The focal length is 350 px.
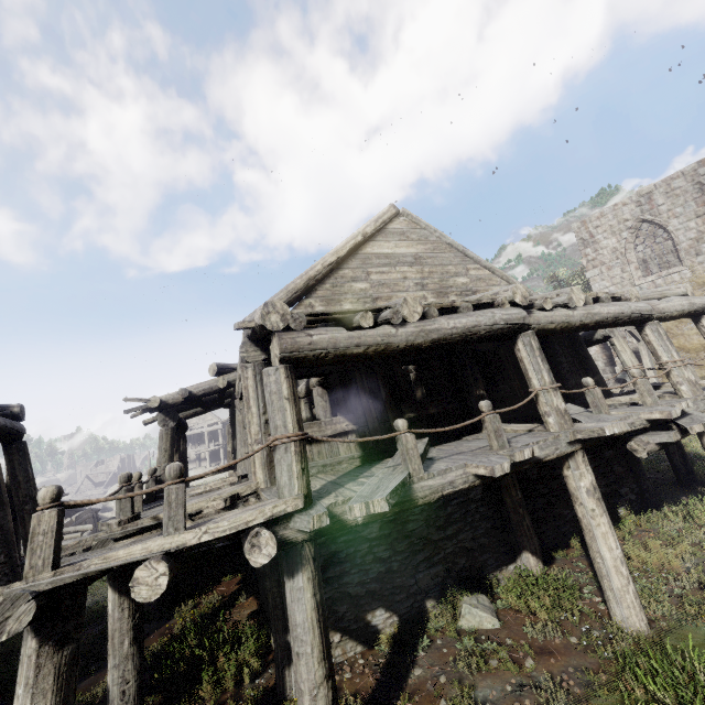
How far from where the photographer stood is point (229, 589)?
909cm

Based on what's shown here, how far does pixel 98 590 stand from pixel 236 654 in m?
16.0

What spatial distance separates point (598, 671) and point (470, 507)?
2912 millimetres

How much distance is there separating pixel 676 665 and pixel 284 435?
16.7ft

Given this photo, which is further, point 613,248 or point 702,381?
point 613,248

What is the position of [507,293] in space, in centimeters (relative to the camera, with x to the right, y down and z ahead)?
(286, -109, 651)

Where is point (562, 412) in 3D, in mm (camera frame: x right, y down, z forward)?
(3493, 999, 5867)

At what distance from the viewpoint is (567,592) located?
5.72m

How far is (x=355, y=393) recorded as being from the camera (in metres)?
7.31

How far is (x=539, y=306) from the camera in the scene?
7195 millimetres

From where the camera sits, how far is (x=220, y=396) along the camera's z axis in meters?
12.2

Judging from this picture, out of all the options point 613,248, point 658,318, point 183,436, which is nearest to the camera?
point 658,318

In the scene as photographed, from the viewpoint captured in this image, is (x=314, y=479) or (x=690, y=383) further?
(x=690, y=383)

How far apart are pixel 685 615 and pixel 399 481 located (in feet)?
16.5

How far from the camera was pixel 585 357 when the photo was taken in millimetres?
9938

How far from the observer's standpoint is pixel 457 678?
16.1ft

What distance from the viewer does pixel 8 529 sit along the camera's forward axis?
1148 cm

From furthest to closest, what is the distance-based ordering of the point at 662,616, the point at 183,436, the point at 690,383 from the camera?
the point at 183,436 > the point at 690,383 > the point at 662,616

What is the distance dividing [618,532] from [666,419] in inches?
115

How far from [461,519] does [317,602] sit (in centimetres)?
417

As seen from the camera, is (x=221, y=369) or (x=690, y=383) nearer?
(x=690, y=383)

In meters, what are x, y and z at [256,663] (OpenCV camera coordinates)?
(-1.58, 5.11, 5.79)

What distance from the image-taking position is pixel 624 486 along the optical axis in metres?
9.02
